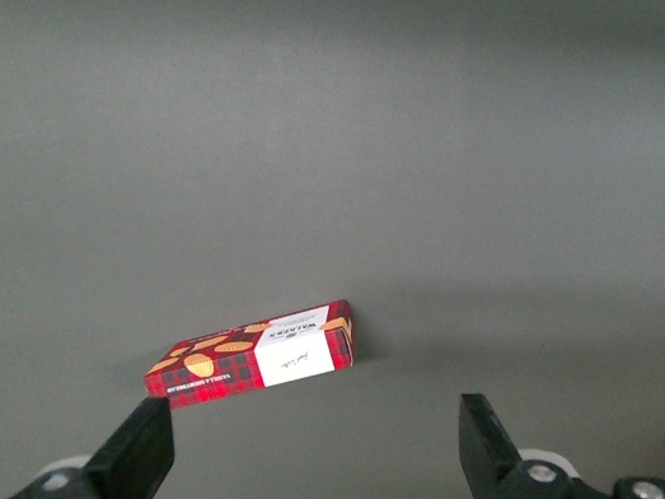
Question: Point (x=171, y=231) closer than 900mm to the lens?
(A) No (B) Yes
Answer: (B) Yes

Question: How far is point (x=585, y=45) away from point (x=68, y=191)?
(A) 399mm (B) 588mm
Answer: (B) 588mm

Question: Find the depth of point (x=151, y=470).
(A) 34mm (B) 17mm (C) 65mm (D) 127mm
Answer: (D) 127mm

